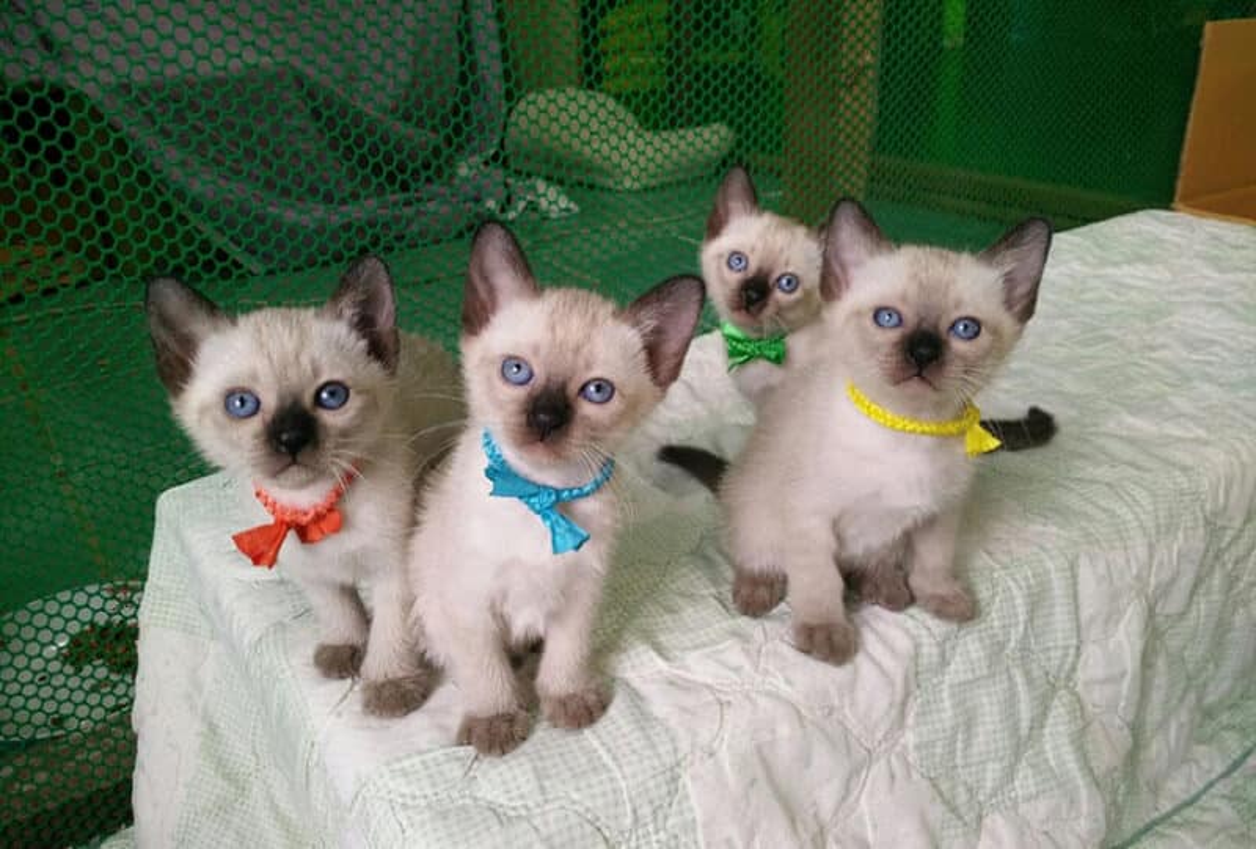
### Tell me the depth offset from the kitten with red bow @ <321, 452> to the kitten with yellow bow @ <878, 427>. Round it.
roughly 7 cm

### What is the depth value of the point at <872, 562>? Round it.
roughly 58 cm

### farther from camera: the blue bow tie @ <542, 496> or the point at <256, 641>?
the point at <256, 641>

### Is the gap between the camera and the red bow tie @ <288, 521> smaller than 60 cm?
yes

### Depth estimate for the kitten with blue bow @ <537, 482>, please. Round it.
roughly 47 cm

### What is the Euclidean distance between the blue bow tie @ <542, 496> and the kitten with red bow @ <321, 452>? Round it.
roughly 8 cm

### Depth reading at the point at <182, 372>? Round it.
roughly 49 cm

